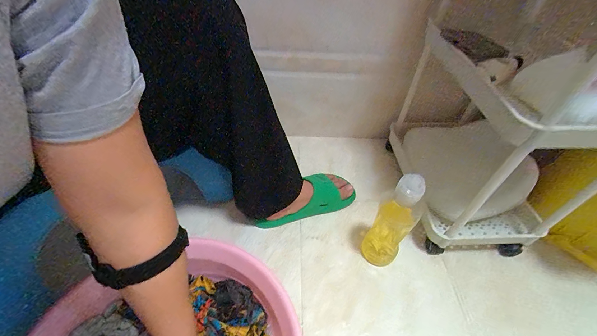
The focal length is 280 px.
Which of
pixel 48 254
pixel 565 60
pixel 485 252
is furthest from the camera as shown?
pixel 485 252

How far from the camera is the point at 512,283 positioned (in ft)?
1.77

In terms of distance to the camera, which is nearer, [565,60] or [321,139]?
[565,60]

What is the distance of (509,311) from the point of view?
0.51 metres

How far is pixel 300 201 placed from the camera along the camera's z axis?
0.58m

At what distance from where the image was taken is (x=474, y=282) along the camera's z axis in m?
0.54

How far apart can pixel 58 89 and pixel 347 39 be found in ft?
1.88

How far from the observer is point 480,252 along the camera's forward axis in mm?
592

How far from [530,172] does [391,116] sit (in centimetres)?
31.5

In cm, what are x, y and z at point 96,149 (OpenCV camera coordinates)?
(-16.7, -1.6, 23.1)

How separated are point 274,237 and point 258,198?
0.10 m

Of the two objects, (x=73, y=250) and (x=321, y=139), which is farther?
(x=321, y=139)

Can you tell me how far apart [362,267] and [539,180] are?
0.41 metres

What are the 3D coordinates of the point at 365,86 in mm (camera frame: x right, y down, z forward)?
(163, -199, 681)

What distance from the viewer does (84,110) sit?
202mm

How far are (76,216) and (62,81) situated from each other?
0.14 metres

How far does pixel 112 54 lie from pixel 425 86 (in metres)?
0.57

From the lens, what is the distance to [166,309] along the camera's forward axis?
33.2 centimetres

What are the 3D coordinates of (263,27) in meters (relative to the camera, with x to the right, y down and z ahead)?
(-0.088, -0.359, 0.713)

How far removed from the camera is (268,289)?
416mm

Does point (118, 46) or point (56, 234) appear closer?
point (118, 46)

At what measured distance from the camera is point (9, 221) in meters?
0.32

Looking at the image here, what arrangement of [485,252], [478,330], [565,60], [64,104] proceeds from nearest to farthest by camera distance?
1. [64,104]
2. [565,60]
3. [478,330]
4. [485,252]
